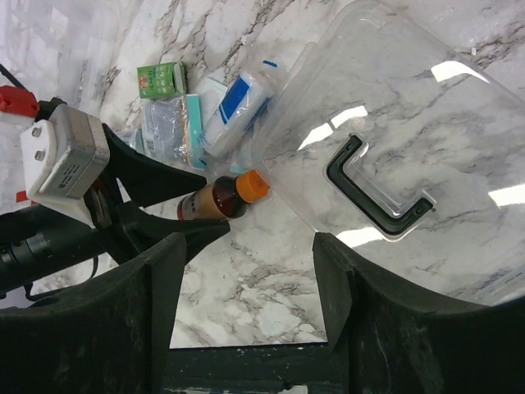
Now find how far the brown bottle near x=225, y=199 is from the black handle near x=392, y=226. Close to 14.9 centimetres.
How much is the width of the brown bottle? The brown bottle: about 3.9 centimetres.
